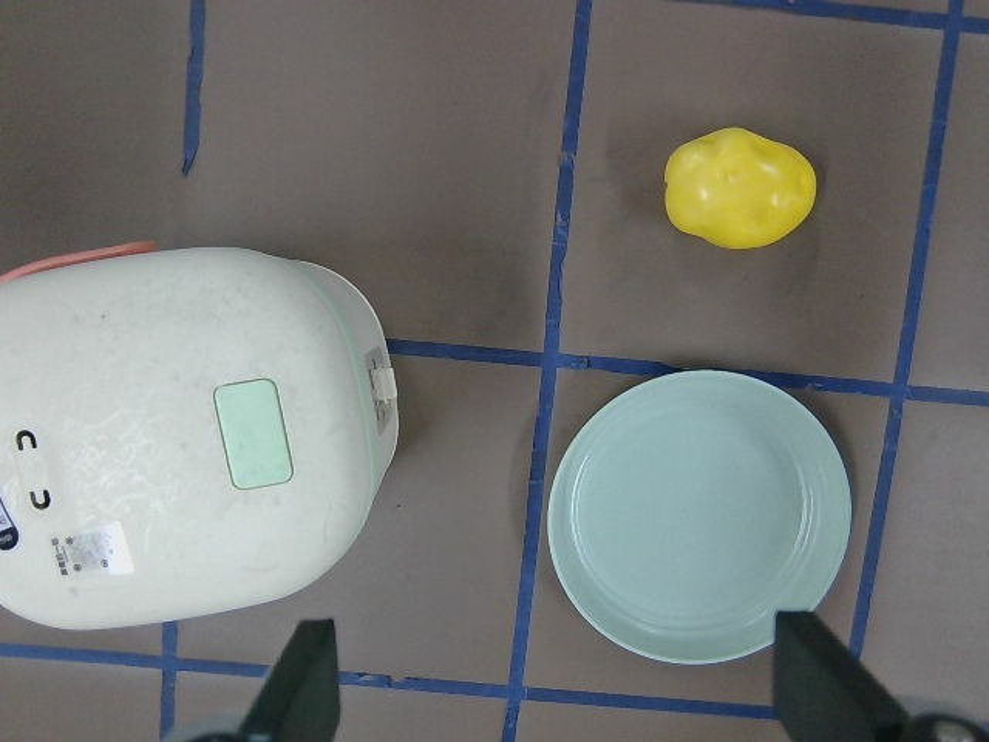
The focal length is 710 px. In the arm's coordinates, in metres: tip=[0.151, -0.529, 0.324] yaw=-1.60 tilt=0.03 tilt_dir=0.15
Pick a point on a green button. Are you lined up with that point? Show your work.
Green button: at (249, 408)
Where the gripper would land: (520, 424)
Error right in the picture ≈ -0.115 m
Error up in the picture ≈ 0.036 m
Picture right, in the arm's axes = (cos(yaw), sin(yaw)) = (cos(-1.60), sin(-1.60)) = (-0.029, -1.000)
Picture up, in the arm's axes = (-sin(yaw), cos(yaw)) = (1.000, -0.029)
Move = error right · picture right + error up · picture up = -0.115 · (-0.029, -1.000) + 0.036 · (1.000, -0.029) = (0.039, 0.114) m
Goal = tip + move = (0.151, -0.529) + (0.039, 0.114) = (0.190, -0.415) m
Length of the move = √(0.039² + 0.114²) = 0.120 m
Lined up (within 0.02 m)? 0.120 ≥ 0.02, so no
